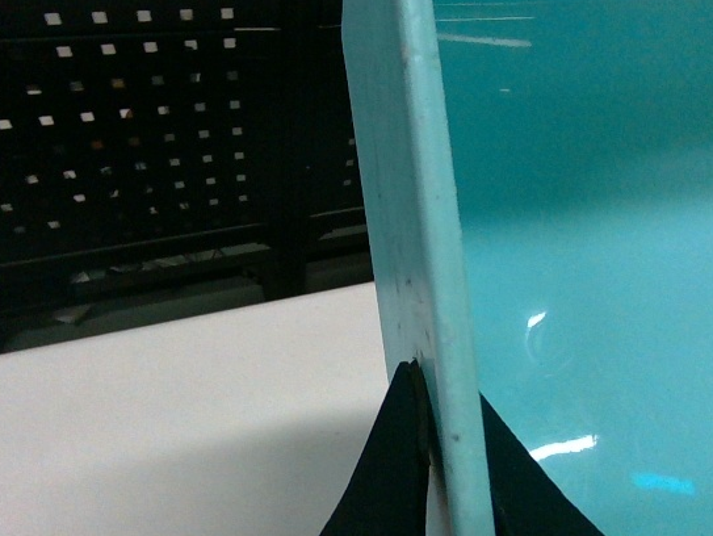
**Point (675, 336) — depth?**
roughly 0.167 m

**Which is the more distant of point (227, 150) and point (587, 336)?**
point (227, 150)

**In terms of depth, which comes first from the camera: point (149, 535) or point (703, 356)?**
point (703, 356)

**Checking: how far is point (693, 440) from my camera right now?**
roughly 0.161 m

**What's the camera depth reading for point (66, 434)?**
roughly 0.322 m

**Please estimate how far point (675, 336) lies from point (66, 434).**
roughly 0.325 m

